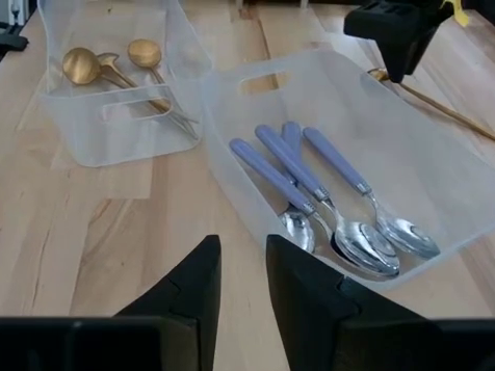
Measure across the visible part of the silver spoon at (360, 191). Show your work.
Physical span ≈ 14.1 cm
Endpoints: (312, 145), (429, 258)
Apparent span = sqrt((429 - 312)^2 + (258 - 145)^2) = 163 px
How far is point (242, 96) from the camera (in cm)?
39.6
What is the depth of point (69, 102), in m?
0.259
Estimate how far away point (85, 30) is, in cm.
47.5
